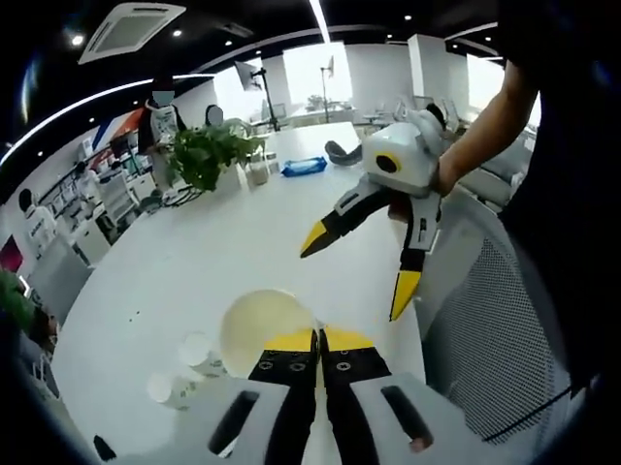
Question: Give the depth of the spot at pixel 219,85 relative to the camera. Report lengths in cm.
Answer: Roughly 417.8 cm.

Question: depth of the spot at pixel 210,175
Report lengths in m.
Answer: The camera is 0.660 m from the spot at pixel 210,175.

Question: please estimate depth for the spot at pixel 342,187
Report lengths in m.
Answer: Roughly 0.647 m from the viewpoint.

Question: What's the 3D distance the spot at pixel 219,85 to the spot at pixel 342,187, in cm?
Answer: Just about 598.7 cm.

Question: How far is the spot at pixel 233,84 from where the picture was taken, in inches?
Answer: I'd estimate 164.2 in.

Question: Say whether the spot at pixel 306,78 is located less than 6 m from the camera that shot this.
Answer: yes

